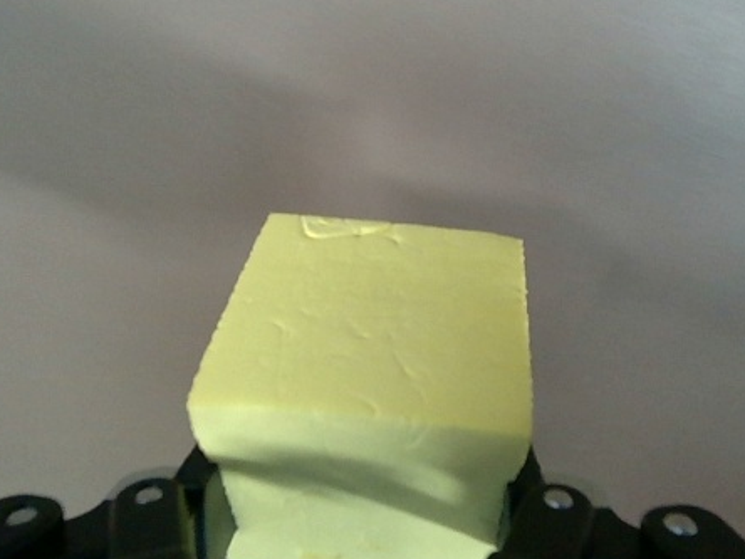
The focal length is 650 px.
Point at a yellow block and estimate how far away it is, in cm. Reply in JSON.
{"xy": [363, 391], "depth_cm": 11.6}
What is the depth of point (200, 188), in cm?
24.7
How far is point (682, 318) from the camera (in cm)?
28.1
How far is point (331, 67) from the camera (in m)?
0.229
